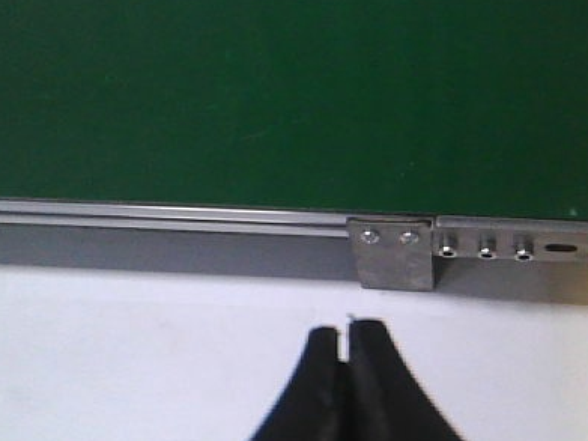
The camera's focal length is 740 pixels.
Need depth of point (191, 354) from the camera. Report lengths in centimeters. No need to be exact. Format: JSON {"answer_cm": 34}
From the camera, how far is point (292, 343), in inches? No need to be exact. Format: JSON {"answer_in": 13}
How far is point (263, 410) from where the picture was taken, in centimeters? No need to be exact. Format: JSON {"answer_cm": 33}
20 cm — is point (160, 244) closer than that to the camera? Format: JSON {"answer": false}
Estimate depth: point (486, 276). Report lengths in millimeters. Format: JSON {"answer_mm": 337}
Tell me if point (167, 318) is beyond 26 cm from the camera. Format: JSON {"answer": true}
